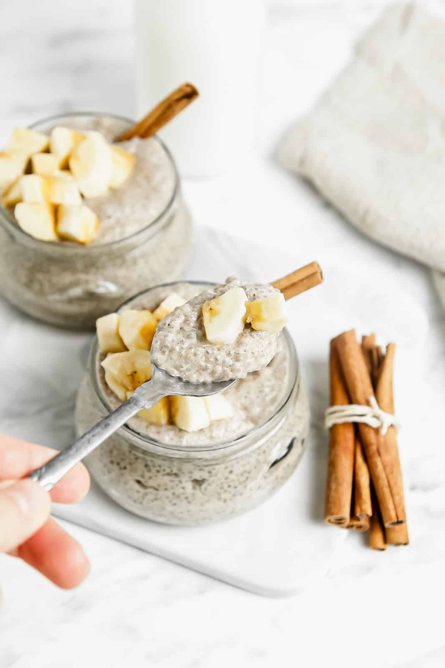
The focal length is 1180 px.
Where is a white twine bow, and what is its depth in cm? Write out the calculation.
Position in the image: (361, 416)
Opposite edges: (325, 413), (395, 418)
Apparent size = sqrt((395 - 325)**2 + (418 - 413)**2) = 70 px
True size ~ 2.8 cm
Distance from the camera = focal length * true size / apparent size = 1180 * 2.8 / 70 = 47.2 cm
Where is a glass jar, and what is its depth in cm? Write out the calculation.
Position in the image: (197, 463)
Opposite edges: (91, 453), (301, 451)
Apparent size = sqrt((301 - 91)**2 + (453 - 451)**2) = 210 px
True size ~ 7.9 cm
Distance from the camera = focal length * true size / apparent size = 1180 * 7.9 / 210 = 44.4 cm
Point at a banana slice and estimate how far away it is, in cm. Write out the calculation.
Position in the image: (92, 165)
Opposite edges: (92, 132), (92, 196)
Apparent size = 196 - 132 = 64 px
True size ~ 2.7 cm
Distance from the camera = focal length * true size / apparent size = 1180 * 2.7 / 64 = 49.8 cm
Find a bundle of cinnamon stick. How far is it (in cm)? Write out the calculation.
Position in the image: (364, 446)
Opposite edges: (352, 330), (374, 548)
Apparent size = sqrt((374 - 352)**2 + (548 - 330)**2) = 219 px
True size ~ 8.8 cm
Distance from the camera = focal length * true size / apparent size = 1180 * 8.8 / 219 = 47.4 cm
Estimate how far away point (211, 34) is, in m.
0.533
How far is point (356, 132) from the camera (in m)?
0.597
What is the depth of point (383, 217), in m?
0.565
